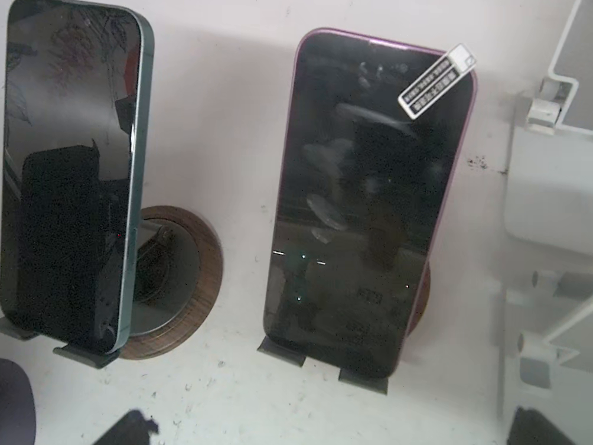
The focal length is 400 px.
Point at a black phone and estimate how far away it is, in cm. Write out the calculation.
Location: (368, 162)
Edges: (310, 356), (394, 42)
Size in pixels = sqrt((394 - 310)^2 + (356 - 42)^2) = 325 px
True size ≈ 14.3 cm
Depth = focal length * true size / size in pixels = 400 * 14.3 / 325 = 17.6 cm
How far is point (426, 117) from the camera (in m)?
0.153
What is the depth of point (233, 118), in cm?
31.0
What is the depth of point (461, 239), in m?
0.256
